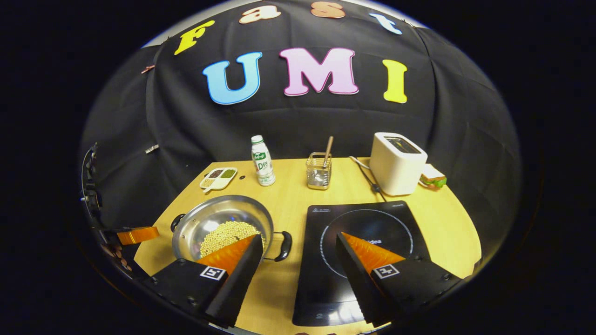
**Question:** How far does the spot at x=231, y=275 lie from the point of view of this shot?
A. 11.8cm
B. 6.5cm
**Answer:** B.

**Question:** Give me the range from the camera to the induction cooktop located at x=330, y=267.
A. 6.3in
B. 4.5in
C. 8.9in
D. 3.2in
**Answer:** C.

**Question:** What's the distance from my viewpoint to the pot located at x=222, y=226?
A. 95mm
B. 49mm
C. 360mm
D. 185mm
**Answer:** C.

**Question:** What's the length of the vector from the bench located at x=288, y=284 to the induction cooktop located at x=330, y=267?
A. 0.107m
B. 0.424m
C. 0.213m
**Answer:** A.

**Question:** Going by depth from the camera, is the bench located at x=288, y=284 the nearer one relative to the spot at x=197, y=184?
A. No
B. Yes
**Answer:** B.

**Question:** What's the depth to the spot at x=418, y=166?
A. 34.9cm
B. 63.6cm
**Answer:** A.

